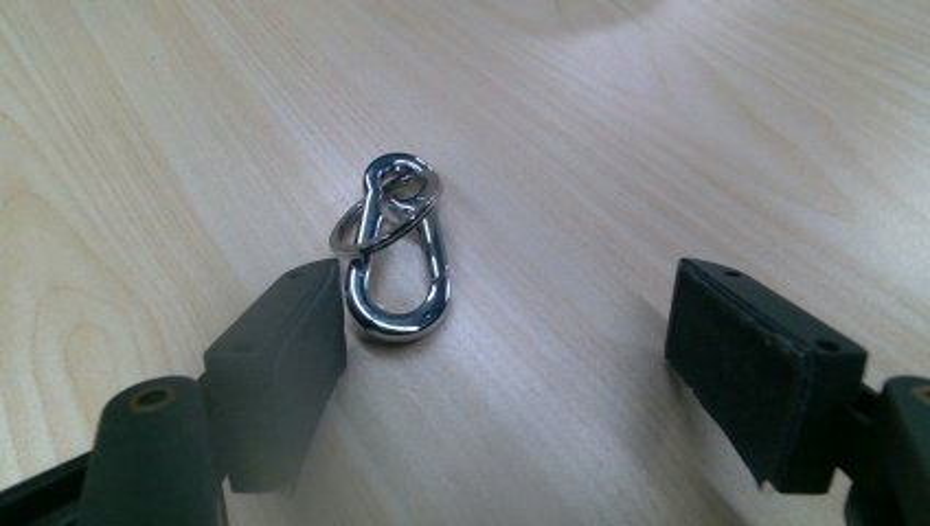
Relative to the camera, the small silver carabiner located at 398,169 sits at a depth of 0.123 m.
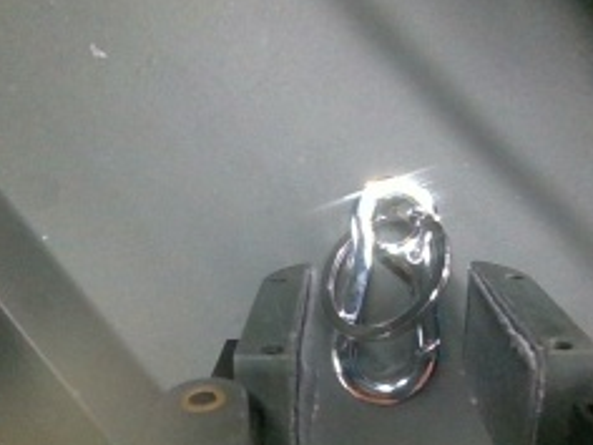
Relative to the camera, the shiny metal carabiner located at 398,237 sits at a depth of 0.107 m.
